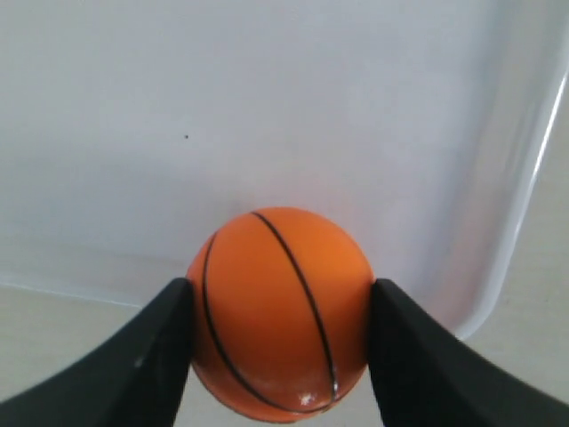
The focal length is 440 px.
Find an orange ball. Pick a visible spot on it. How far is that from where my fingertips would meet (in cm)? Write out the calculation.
Where the fingertips would meet: pixel (281, 311), depth: about 12.0 cm
Orange ball: pixel (281, 279), depth: about 10.5 cm
Forward = object depth - fingertip depth = 10.5 - 12.0 = -1.5 cm
Right of the fingertips: about 0.0 cm
Down from the fingertips: about -1.2 cm
Total distance = sqrt(forward^2 + right^2 + down^2) = sqrt((-1.5)^2 + 0.0^2 + (-1.2)^2) = 1.9 cm
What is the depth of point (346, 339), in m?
0.106
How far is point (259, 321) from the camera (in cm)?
10.3
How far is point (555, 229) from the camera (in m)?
0.152
